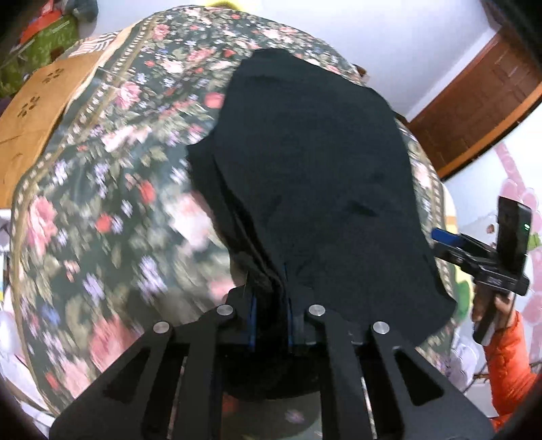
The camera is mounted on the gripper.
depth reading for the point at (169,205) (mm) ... 148
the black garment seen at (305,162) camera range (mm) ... 182
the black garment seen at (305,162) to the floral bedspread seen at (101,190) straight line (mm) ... 206
